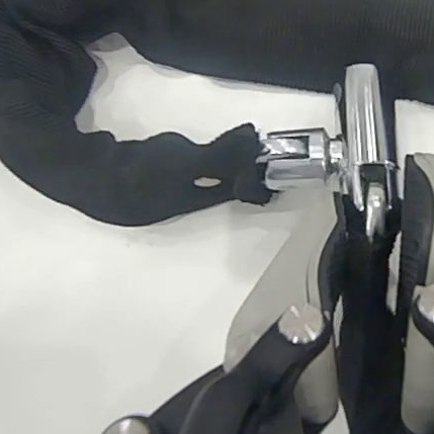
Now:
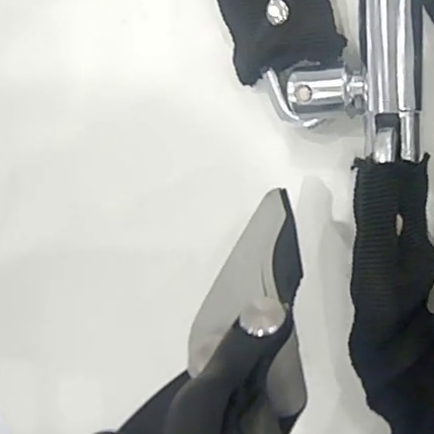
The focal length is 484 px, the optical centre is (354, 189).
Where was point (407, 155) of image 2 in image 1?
moved
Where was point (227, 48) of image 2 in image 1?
[234, 297]
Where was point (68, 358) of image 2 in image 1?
out of view
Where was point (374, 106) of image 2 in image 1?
moved
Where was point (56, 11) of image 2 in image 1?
[50, 233]
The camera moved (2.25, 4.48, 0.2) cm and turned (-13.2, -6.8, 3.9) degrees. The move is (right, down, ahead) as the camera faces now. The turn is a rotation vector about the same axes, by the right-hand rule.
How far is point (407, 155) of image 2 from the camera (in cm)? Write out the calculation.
Same point in image 1: it moved, so can't triangulate
Depth by eye ~ 12.6 cm
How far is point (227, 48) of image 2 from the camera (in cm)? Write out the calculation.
Same point in image 1: (234, 297)
Lens distortion: small
Without the rotation = (234, 297) rotated by (13.2, 6.8, -3.9) degrees = (299, 188)
Disparity in y = 188 - 48 = 140 px
Pixels from centre = 188 - 189 = -1 px
Depth = (focal length * move down - pixels from centre * move ahead) / disparity = (484 * 4.48 - (-1) * 0.2) / 140 = (2168.32 - (-0.2)) / 140 = 2168.52 / 140 = 15.5 cm
